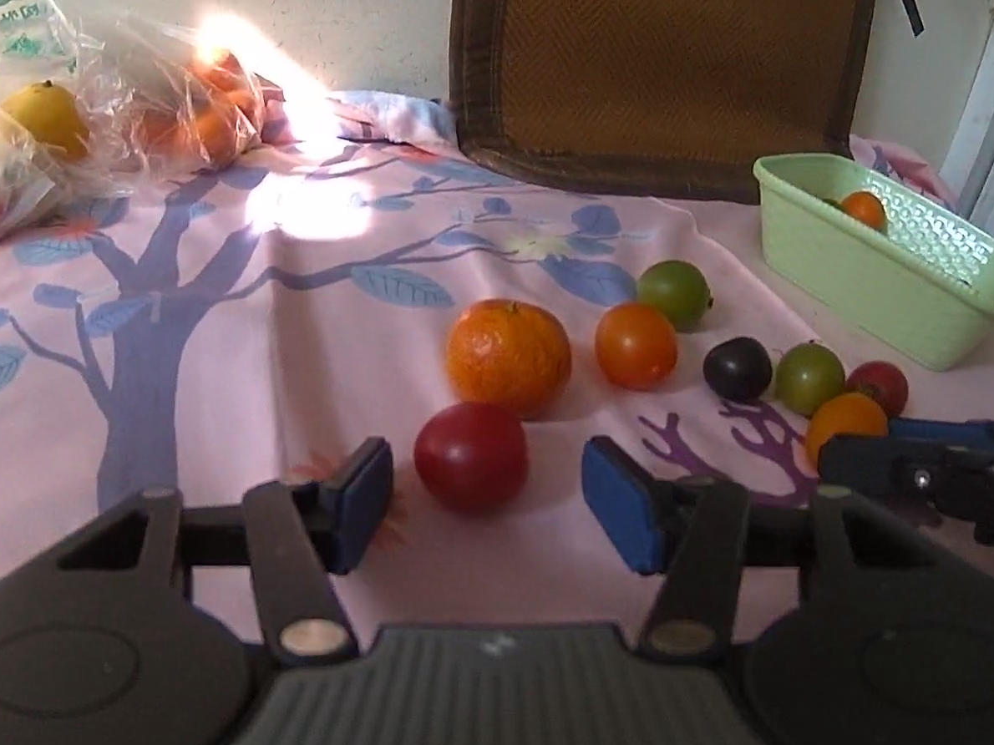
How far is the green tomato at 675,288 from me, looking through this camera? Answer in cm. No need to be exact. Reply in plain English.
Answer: In this image, the depth of the green tomato at 675,288 is roughly 25 cm.
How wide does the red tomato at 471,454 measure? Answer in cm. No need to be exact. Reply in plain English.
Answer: The true width of the red tomato at 471,454 is 3 cm.
